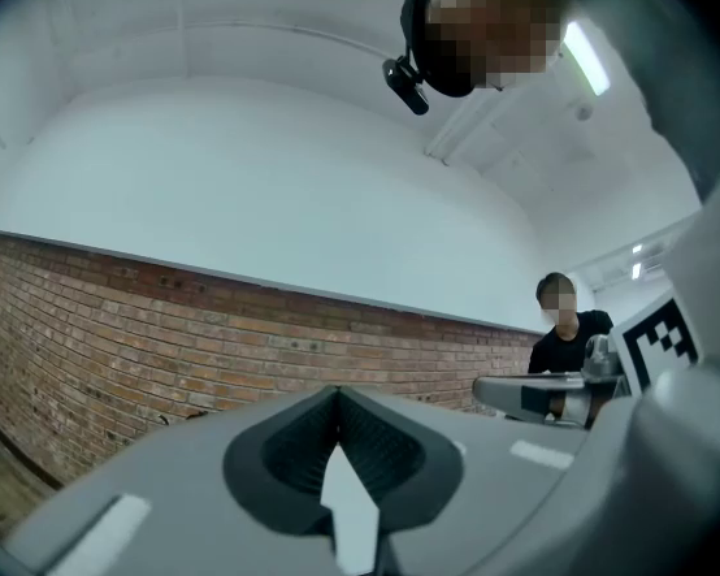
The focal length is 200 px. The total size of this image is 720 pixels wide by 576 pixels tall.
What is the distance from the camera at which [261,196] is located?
0.756 metres

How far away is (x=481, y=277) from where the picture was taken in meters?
1.239

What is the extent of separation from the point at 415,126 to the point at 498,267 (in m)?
1.378

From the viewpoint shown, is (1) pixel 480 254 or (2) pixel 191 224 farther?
(1) pixel 480 254

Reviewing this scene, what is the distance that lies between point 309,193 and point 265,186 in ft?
0.677

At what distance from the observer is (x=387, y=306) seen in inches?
36.73

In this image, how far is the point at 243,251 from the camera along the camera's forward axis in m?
0.668

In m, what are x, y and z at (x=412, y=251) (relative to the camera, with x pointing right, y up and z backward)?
(0.278, 0.192, -1.021)

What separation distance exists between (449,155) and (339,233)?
1371 mm

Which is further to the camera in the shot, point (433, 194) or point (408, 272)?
point (433, 194)

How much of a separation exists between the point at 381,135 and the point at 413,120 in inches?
18.29

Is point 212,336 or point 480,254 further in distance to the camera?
point 480,254

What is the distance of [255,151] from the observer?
802 millimetres

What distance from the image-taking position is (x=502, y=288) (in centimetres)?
133.9

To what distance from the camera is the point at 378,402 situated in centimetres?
8.4

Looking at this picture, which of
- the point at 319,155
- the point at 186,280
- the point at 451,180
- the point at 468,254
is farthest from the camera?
the point at 451,180

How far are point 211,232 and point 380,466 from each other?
86.6 centimetres

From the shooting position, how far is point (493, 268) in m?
1.343

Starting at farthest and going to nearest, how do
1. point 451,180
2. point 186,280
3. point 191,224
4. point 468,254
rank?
point 451,180, point 468,254, point 186,280, point 191,224

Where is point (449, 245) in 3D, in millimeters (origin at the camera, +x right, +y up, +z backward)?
(554, 267, -1172)

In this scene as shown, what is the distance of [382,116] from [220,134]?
4.259 ft

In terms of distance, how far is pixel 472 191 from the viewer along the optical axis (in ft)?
5.141

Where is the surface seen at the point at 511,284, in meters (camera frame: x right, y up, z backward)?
(1.243, 0.039, -1.425)
